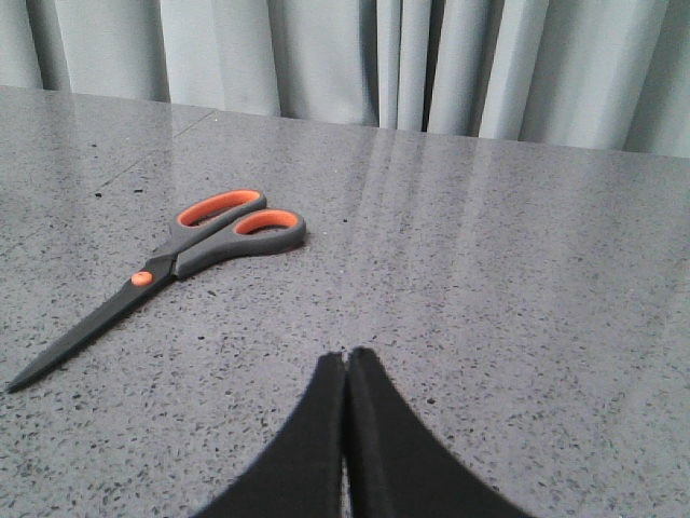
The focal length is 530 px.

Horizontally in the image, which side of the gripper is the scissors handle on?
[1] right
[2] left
[2] left
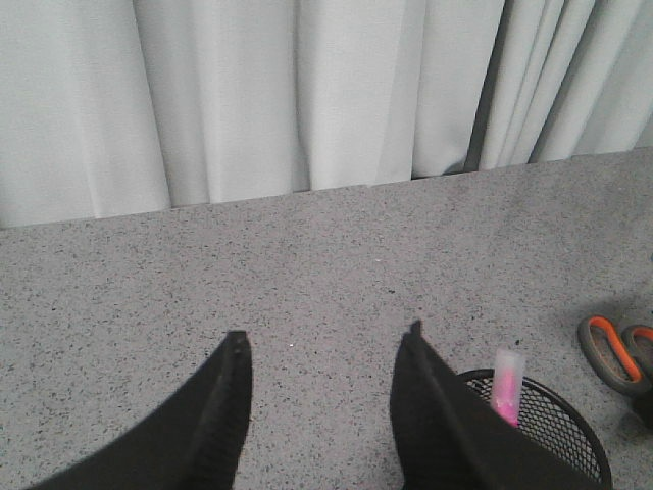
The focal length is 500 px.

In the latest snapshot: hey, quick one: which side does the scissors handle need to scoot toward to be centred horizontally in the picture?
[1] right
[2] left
[2] left
